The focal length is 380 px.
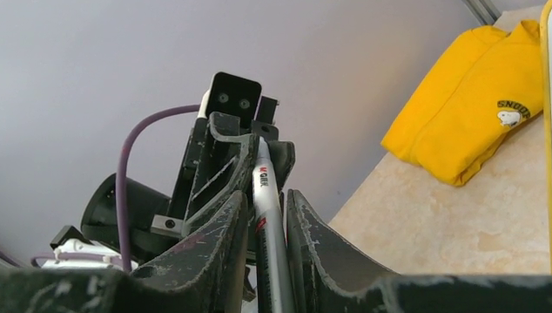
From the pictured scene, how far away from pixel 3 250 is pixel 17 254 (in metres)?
0.025

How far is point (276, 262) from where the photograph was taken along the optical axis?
0.109 m

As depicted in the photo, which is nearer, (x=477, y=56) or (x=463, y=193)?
(x=463, y=193)

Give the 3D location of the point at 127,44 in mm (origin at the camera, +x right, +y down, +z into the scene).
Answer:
(-267, -201, 672)

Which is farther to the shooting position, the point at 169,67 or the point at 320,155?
the point at 320,155

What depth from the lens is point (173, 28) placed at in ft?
2.243

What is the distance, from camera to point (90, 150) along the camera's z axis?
0.694 meters

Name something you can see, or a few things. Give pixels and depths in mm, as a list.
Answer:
- silver marker (266, 230): 123 mm

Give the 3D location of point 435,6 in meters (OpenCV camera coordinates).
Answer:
(0.346, -0.324, 0.799)

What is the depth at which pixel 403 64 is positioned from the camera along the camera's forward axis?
809 millimetres

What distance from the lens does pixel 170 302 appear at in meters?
0.053

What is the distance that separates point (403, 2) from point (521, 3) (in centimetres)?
23.1

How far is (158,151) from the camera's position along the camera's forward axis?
723 millimetres

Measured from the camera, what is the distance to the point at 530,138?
20.79 inches

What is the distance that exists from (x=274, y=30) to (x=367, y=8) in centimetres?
20.3

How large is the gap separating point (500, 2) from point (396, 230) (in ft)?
1.810

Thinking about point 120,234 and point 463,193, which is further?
point 463,193

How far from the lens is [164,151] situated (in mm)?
726
